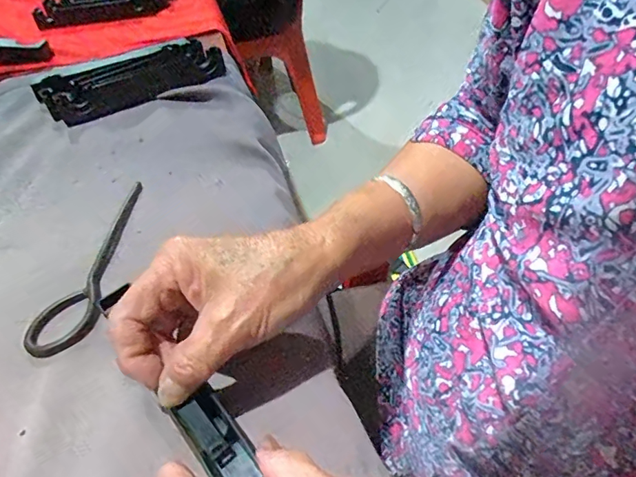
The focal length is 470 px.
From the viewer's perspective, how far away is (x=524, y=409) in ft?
0.713

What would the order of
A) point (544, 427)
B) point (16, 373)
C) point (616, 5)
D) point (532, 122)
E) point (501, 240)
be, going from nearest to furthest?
point (616, 5), point (544, 427), point (532, 122), point (501, 240), point (16, 373)

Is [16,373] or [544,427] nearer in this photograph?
[544,427]

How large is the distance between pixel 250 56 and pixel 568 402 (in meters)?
1.158

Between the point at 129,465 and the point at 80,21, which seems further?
the point at 80,21

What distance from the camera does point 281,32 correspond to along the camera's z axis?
1263 mm

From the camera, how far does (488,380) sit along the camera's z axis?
0.261 meters

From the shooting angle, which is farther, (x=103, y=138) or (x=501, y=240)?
(x=103, y=138)

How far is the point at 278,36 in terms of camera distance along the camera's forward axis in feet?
4.141

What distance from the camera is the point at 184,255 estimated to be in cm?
23.9

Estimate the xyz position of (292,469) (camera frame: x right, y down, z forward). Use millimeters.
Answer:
(-11, 99, 202)

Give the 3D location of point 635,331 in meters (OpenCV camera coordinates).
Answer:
(0.115, 0.034, 0.177)

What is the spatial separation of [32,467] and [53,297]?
0.122 metres

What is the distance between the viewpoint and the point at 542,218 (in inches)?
8.90

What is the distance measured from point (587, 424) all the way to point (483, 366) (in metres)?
0.064

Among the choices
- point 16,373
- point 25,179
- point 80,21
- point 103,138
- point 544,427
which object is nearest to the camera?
point 544,427

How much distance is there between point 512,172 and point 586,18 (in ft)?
0.253

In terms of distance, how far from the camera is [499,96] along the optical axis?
302mm

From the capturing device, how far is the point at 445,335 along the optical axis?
0.311 meters

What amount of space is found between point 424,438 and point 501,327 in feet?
0.359

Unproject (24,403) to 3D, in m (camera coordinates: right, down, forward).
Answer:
(-0.179, 0.100, 0.276)

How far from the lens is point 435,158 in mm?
327

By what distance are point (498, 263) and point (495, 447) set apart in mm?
96
